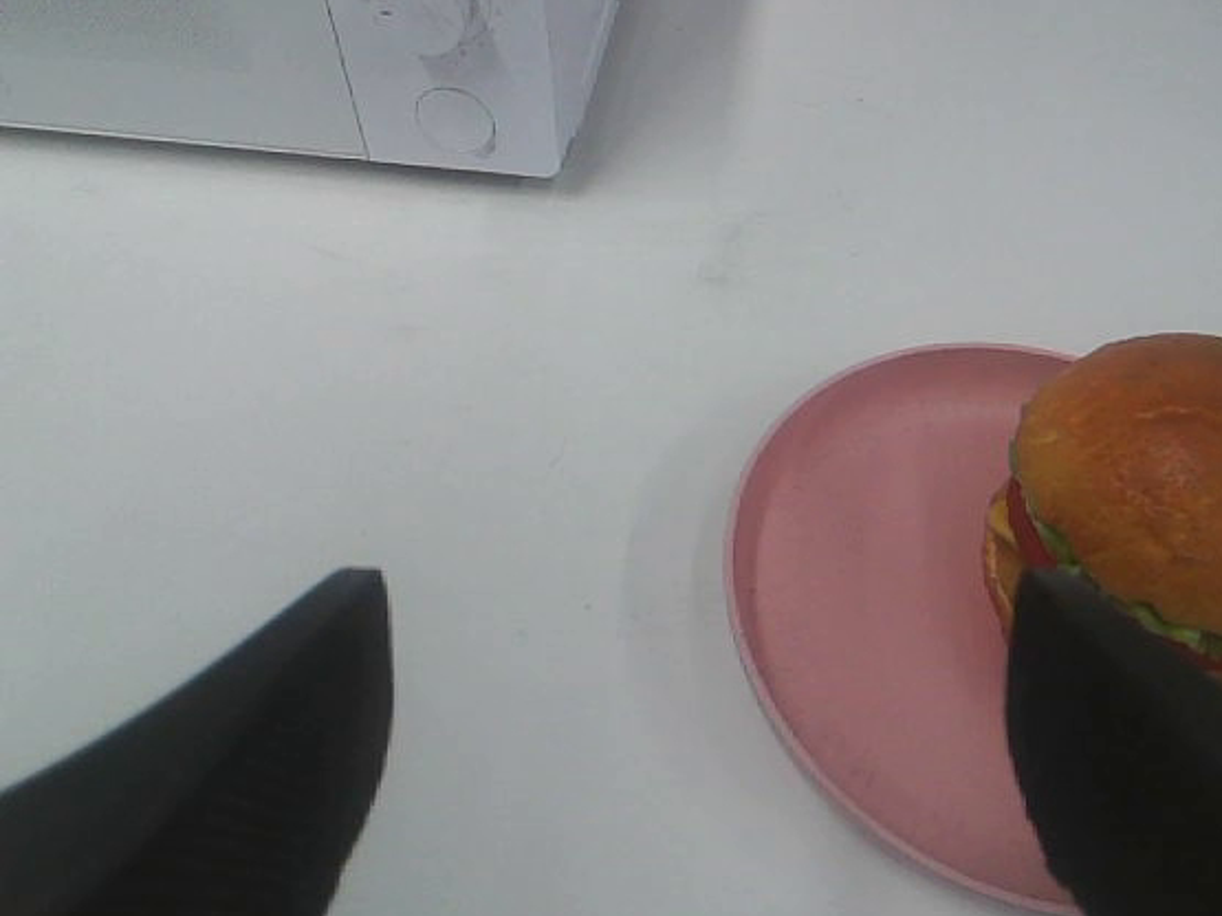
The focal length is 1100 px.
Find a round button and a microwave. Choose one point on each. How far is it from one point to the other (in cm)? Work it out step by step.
Round button: pixel (452, 115), depth ≈ 50.1 cm
Microwave: pixel (379, 16), depth ≈ 46.7 cm
Offset in the image plane ≈ 4.0 cm
Depth offset = 50.1 − 46.7 = 3.4 cm
Straight-line distance = √(offset in the image plane² + depth offset²) = √(4.0² + 3.4²) = 5.2 cm
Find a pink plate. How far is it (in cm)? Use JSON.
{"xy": [868, 637], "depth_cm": 38.2}
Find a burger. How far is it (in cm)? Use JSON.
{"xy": [1185, 472], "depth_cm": 31.8}
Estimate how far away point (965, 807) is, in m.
0.34
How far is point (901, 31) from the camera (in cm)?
64.4
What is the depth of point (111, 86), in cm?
51.3
